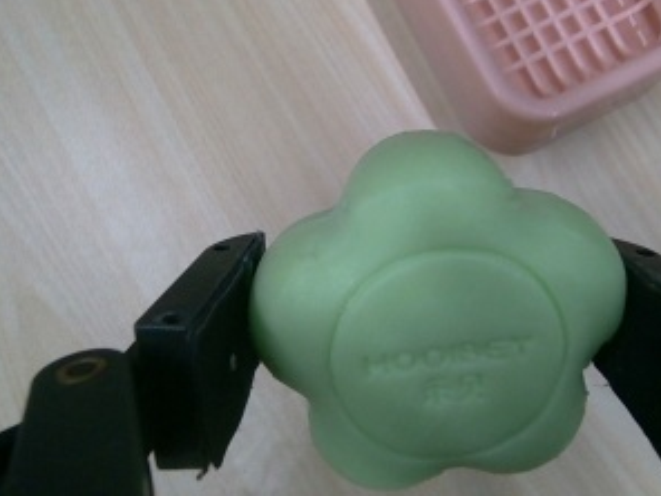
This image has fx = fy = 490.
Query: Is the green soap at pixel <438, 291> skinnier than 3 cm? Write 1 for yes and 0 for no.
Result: 0
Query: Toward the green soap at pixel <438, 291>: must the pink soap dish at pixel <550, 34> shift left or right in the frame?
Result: Left.
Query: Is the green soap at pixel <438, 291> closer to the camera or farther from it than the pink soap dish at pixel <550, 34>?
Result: Closer.
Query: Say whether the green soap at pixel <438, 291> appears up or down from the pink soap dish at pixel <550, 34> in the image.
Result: Down.
